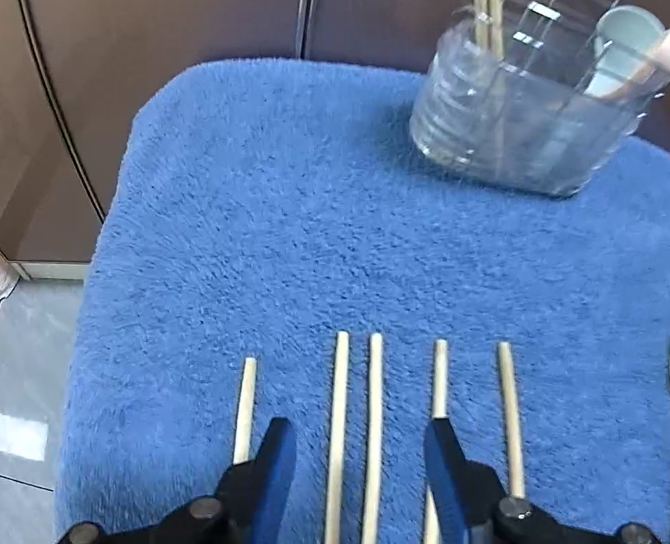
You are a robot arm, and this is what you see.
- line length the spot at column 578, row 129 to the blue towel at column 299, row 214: 7.0 in
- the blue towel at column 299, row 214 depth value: 9.3 in
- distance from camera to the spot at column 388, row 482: 6.6 in
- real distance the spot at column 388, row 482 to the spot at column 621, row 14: 12.0 in
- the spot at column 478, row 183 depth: 10.5 in
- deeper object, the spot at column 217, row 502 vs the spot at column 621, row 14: the spot at column 621, row 14
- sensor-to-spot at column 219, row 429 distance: 6.8 in
